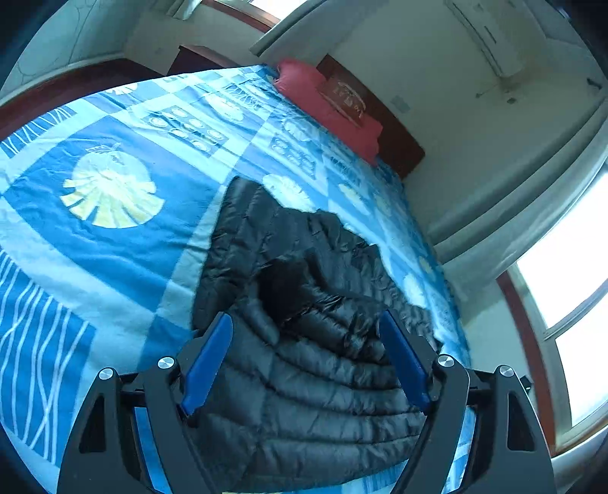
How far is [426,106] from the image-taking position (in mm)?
1382

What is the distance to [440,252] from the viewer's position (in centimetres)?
101.6

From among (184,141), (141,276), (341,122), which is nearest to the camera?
(141,276)

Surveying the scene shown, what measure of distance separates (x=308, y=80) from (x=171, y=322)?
1415mm

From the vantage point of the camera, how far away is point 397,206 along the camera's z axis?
3.973ft

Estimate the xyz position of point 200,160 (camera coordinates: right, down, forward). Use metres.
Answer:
(-0.178, -0.160, 0.338)

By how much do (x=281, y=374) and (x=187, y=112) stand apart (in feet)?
1.695

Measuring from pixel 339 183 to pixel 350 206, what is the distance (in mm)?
104

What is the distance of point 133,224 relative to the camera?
0.662ft

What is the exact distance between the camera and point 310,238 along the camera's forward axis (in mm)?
354

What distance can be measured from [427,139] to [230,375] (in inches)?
81.47

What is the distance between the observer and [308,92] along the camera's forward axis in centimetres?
107.9

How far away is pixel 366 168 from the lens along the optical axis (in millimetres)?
1184

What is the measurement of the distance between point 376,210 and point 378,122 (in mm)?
1015

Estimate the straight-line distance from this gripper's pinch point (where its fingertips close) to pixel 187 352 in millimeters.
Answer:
72

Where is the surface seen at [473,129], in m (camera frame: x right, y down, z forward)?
(1.286, -0.968, 1.246)

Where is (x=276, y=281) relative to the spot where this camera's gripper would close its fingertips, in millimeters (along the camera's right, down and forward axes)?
(-28, -10, 89)

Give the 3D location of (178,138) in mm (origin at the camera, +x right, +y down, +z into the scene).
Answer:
(-224, -206, 326)

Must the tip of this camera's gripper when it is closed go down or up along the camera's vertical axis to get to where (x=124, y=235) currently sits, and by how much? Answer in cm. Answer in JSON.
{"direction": "up", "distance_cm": 5.6}

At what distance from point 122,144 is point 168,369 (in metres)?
0.343

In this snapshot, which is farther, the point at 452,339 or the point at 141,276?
the point at 452,339

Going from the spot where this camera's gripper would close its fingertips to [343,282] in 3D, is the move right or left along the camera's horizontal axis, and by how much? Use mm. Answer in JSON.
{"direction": "right", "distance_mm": 59}

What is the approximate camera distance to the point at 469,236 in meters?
0.900

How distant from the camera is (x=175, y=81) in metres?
0.419

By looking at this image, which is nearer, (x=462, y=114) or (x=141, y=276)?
(x=141, y=276)

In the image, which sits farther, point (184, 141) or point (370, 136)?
point (370, 136)

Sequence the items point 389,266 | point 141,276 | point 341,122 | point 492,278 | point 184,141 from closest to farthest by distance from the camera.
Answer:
point 141,276 < point 184,141 < point 389,266 < point 492,278 < point 341,122
